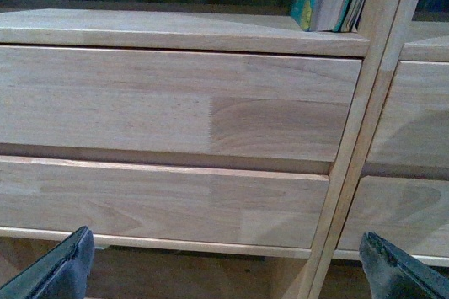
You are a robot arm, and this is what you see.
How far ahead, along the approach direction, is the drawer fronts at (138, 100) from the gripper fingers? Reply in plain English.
Around 314 millimeters to go.

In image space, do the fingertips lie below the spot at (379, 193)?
Yes.

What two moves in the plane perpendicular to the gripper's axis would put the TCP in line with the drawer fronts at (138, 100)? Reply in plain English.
It's 77 millimeters left and 59 millimeters down.

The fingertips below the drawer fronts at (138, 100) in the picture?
Yes.

